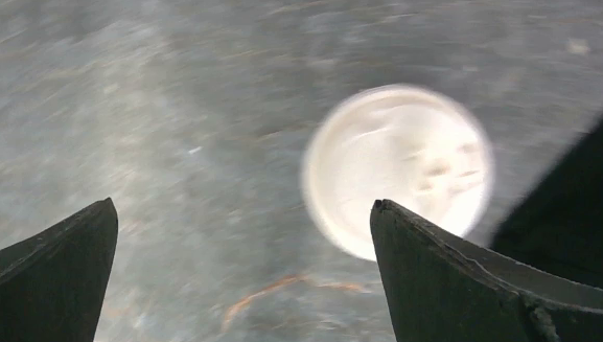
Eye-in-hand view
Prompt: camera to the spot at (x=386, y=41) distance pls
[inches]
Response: Roughly 12.8 in from the viewpoint.

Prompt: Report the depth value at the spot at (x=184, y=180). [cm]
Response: Close to 34.3 cm.

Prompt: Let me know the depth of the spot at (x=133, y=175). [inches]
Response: I'd say 13.5 in.

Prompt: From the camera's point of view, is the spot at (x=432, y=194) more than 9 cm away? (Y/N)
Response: Y

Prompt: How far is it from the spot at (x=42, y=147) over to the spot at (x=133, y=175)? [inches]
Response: About 3.0 in, straight-line.

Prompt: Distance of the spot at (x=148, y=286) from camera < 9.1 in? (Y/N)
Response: N

